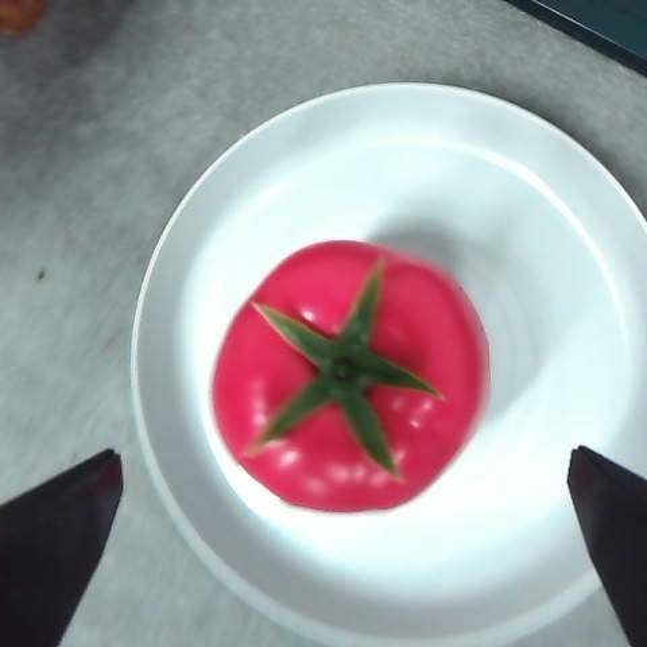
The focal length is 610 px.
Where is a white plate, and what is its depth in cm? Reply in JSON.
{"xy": [452, 175], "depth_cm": 21.3}
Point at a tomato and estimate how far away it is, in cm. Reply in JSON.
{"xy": [351, 387], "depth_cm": 14.9}
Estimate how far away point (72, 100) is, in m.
0.26
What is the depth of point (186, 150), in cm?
24.3
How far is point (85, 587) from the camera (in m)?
0.11
